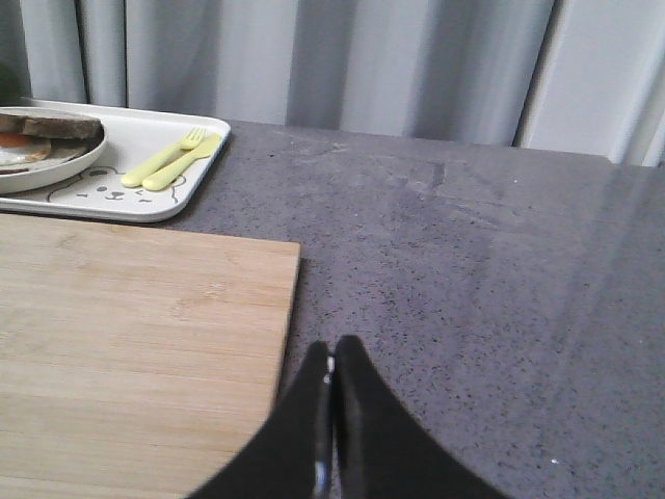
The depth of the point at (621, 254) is 481 millimeters.
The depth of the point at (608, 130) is 697 millimeters.
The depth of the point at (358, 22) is 673 millimeters.
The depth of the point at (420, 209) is 525 millimeters.
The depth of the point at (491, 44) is 673 millimeters.
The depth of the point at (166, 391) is 272 millimeters.
